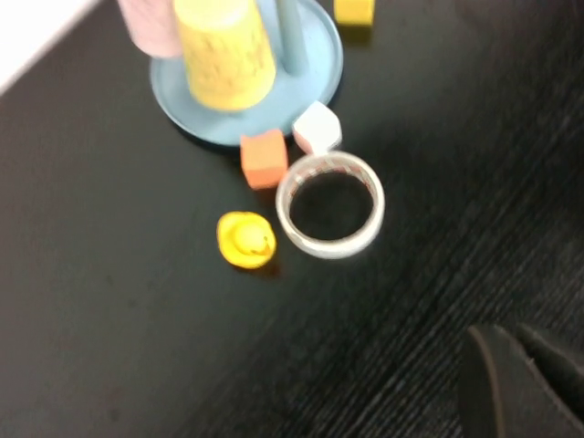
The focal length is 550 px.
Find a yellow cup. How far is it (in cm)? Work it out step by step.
Location: (230, 63)
Endpoints: (184, 59), (268, 43)
Apparent size = √((268 − 184)² + (59 − 43)²) = 86 px
True size ≈ 7.5 cm
Depth = focal length × true size ÷ apparent size = 550 × 7.5 ÷ 86 = 48.0 cm
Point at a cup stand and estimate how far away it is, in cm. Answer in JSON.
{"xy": [220, 128], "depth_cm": 58.8}
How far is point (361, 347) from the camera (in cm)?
47.7
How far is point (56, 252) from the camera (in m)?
0.549
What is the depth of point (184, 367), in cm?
48.7
